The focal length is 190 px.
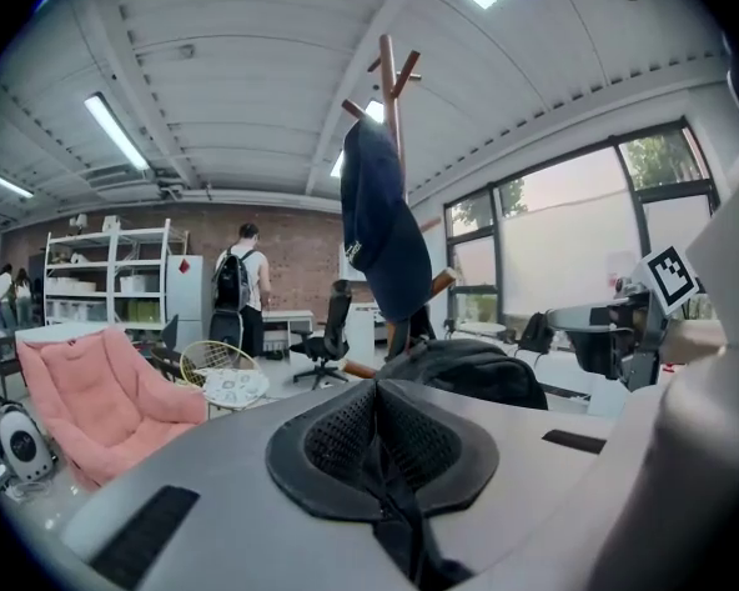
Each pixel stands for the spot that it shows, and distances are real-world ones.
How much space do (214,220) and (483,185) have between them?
4264 millimetres

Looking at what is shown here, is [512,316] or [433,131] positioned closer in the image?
[433,131]

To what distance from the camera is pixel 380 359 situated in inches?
111.85

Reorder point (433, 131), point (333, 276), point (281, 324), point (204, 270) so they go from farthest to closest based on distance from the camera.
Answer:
point (333, 276), point (281, 324), point (204, 270), point (433, 131)

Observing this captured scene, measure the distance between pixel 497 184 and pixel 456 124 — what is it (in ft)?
3.51

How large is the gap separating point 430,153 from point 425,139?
28.3 cm

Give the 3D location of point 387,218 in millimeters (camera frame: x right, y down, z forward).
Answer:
(19, -80, 186)

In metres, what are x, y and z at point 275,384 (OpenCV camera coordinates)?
(-1.078, 1.024, 1.944)

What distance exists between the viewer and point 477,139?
1.72 metres

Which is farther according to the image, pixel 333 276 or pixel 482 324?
pixel 333 276

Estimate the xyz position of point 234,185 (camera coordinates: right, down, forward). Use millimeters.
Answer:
(-2348, -1880, 2570)

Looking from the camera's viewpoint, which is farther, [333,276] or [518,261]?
[333,276]

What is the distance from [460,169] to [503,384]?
3021 mm

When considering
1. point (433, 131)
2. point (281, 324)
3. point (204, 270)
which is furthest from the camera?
point (281, 324)

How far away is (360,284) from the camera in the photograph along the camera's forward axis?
3.48 m

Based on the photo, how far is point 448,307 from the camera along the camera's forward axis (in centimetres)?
299.5

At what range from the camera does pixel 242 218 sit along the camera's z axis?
2.67 meters

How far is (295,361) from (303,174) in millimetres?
2838

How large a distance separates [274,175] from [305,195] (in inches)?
24.52

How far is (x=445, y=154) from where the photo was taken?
2096 millimetres

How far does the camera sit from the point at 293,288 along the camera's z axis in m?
3.08

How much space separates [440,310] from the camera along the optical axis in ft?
10.16

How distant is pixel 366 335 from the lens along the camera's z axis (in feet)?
9.84
